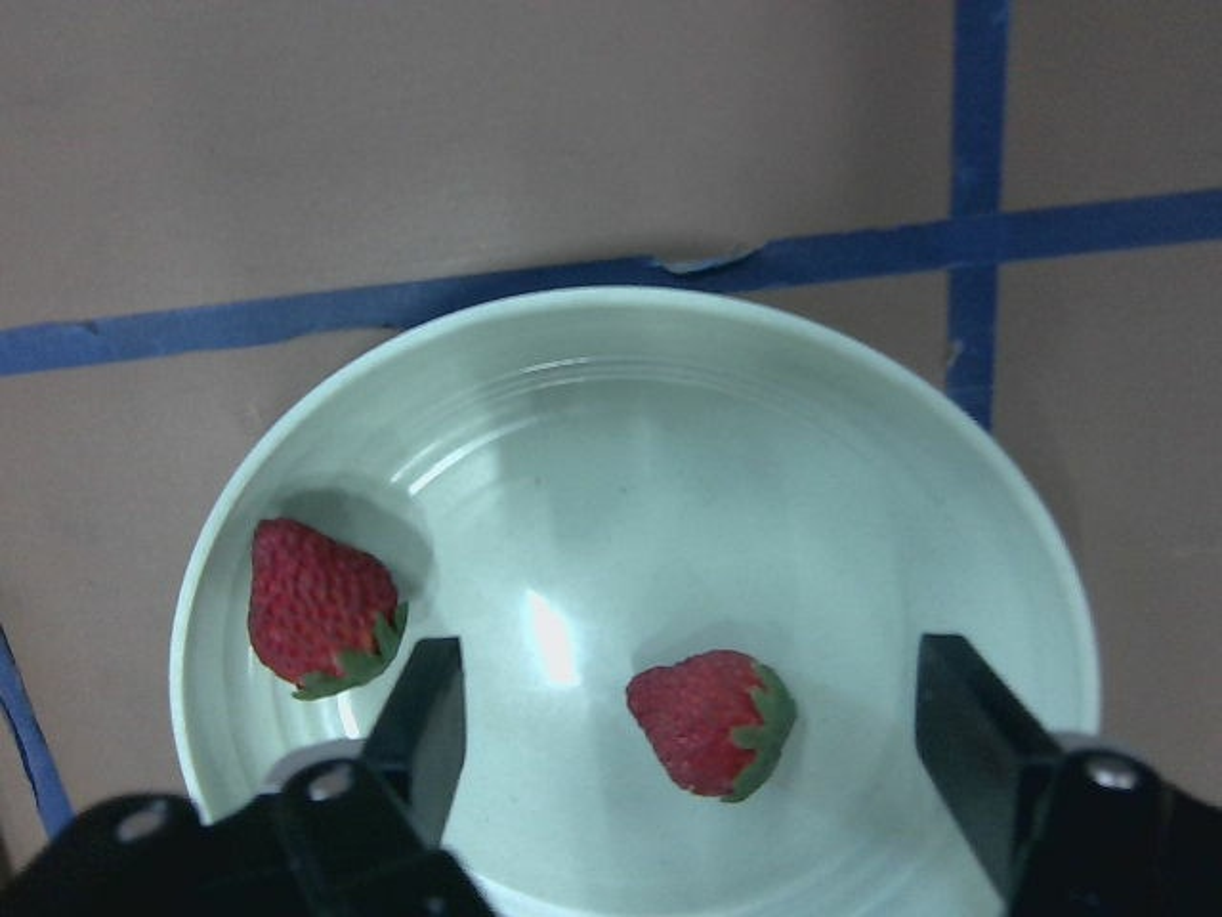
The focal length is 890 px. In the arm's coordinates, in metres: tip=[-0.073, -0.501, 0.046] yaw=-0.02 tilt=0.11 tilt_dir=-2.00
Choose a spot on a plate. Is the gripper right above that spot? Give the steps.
Plate: pixel (604, 486)
Where the gripper would land: (689, 573)
Offset right in the picture ≈ -0.018 m
Offset up in the picture ≈ 0.021 m
Picture right, in the arm's axes = (cos(yaw), sin(yaw)) = (cos(-0.02), sin(-0.02)) = (1.000, -0.020)
Picture up, in the arm's axes = (-sin(yaw), cos(yaw)) = (0.020, 1.000)
Move = offset right × picture right + offset up × picture up = -0.018 × (1.000, -0.020) + 0.021 × (0.020, 1.000) = (-0.018, 0.021) m
Target = tip + move = (-0.073, -0.501) + (-0.018, 0.021) = (-0.091, -0.480) m
Length of the move = √((-0.018)² + 0.021²) = 0.028 m
Lined up (within 0.02 m)? 0.028 ≥ 0.02, so no
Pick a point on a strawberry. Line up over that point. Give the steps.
Strawberry: pixel (325, 621)
Where the gripper would land: (689, 573)
Offset right in the picture ≈ -0.076 m
Offset up in the picture ≈ -0.003 m
Picture right, in the arm's axes = (cos(yaw), sin(yaw)) = (cos(-0.02), sin(-0.02)) = (1.000, -0.020)
Picture up, in the arm's axes = (-sin(yaw), cos(yaw)) = (0.020, 1.000)
Move = offset right × picture right + offset up × picture up = -0.076 × (1.000, -0.020) + (-0.003) × (0.020, 1.000) = (-0.076, -0.001) m
Target = tip + move = (-0.073, -0.501) + (-0.076, -0.001) = (-0.149, -0.502) m
Length of the move = √((-0.076)² + (-0.001)²) = 0.076 m
Lined up before moving (within 0.02 m)? 0.076 ≥ 0.02, so no
